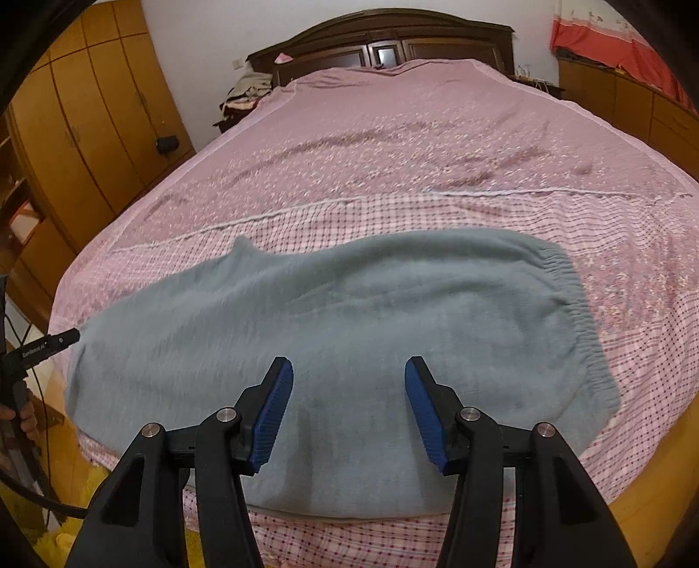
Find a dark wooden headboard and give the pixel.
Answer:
(385, 39)

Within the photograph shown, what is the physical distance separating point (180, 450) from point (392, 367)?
0.367ft

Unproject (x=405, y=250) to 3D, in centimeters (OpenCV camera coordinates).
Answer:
(3.8, -2.9, 17.7)

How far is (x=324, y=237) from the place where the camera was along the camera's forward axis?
233 millimetres

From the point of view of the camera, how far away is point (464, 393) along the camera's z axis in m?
0.121

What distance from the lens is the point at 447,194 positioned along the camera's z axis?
0.763 ft

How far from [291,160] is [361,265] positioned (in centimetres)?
27.8

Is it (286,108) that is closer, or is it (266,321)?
(266,321)

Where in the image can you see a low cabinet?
[620, 104]

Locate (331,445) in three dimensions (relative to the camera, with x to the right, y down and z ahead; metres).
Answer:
(-0.010, 0.081, 0.128)

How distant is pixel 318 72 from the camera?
52.16 inches

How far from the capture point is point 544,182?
22.4 centimetres

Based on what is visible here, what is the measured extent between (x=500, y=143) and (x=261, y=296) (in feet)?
1.199

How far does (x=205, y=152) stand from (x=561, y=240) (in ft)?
3.319

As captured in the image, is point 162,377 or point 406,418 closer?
point 406,418

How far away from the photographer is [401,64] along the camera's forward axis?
1.303 m

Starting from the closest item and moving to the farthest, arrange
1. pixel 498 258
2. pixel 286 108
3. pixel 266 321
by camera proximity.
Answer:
pixel 498 258
pixel 266 321
pixel 286 108

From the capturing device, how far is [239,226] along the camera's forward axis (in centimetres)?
28.7

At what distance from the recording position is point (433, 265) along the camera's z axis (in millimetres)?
170
